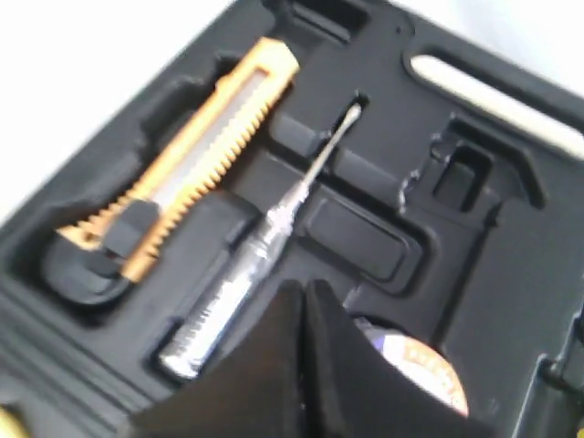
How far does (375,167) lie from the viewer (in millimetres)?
190

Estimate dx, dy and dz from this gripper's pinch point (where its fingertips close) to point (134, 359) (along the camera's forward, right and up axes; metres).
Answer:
(0.027, -0.052, -0.018)

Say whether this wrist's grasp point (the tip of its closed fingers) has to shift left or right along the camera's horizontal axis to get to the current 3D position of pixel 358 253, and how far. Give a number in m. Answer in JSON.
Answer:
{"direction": "right", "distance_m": 0.026}

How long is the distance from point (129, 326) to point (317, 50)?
0.481 feet

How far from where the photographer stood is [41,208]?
0.167 meters

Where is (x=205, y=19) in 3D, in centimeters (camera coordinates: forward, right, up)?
(24.9, -4.7, 9.9)

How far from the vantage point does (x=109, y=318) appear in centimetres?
15.3

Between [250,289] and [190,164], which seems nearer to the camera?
[250,289]

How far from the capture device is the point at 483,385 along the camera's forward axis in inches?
6.14

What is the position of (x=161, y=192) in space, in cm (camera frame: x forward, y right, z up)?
(18.1, -5.2, 0.3)

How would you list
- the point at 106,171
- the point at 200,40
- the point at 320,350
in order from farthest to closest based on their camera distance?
the point at 200,40
the point at 106,171
the point at 320,350

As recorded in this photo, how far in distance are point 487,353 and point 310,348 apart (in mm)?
98

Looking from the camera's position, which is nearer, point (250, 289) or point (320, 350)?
point (320, 350)

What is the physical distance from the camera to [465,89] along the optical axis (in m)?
0.213

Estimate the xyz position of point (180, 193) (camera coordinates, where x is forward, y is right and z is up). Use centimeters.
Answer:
(18.1, -4.5, 0.2)

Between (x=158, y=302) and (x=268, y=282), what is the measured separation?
0.039 m

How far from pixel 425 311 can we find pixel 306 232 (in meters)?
0.056

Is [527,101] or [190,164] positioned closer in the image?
[190,164]

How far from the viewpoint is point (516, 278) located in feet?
0.573

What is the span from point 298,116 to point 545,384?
139mm

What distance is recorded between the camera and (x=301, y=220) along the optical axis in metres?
0.189

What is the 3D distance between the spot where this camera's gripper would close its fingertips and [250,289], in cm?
4.5

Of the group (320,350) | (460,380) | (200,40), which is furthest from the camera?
(200,40)

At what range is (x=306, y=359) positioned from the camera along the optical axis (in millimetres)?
98

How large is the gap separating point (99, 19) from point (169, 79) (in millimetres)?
78

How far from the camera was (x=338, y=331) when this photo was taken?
0.088m

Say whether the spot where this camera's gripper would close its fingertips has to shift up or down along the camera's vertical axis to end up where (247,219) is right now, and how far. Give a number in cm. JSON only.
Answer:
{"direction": "up", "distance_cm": 2.6}
